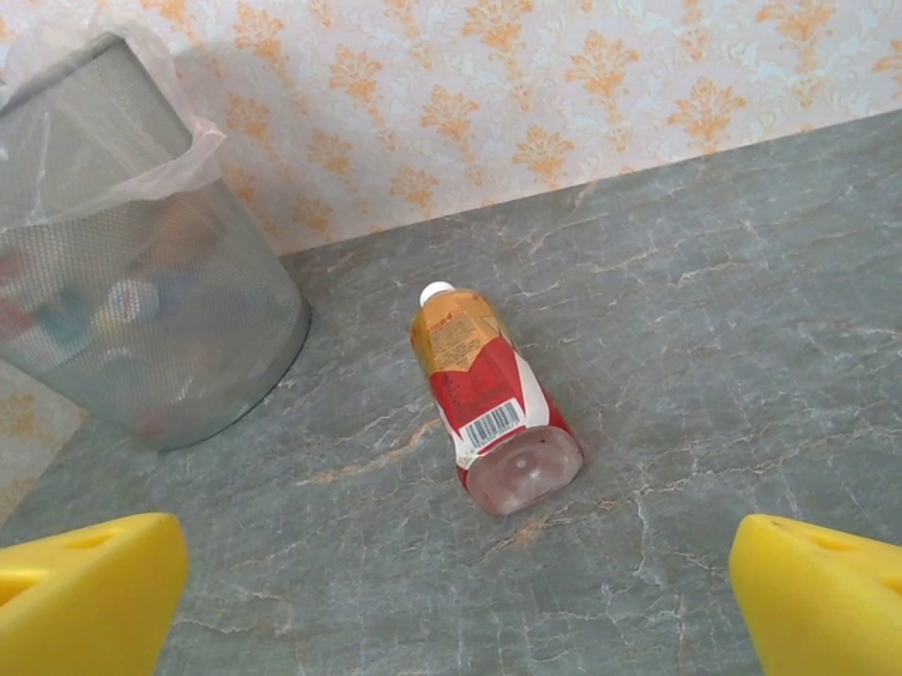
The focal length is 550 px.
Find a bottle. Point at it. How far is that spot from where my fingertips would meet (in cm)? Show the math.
Where the fingertips would meet: pixel (458, 540), depth ≈ 9.3 cm
Bottle: pixel (517, 451), depth ≈ 28.1 cm
Forward = object depth − fingertip depth = 28.1 − 9.3 = 18.8 cm
Right of the fingertips ≈ 3.1 cm
Down from the fingertips ≈ 2.5 cm
Straight-line distance = √(forward² + right² + down²) = √(18.8² + 3.1² + 2.5²) = 19.2 cm
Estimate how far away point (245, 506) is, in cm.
40.9
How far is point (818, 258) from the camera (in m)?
0.349
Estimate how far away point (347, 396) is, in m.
0.447
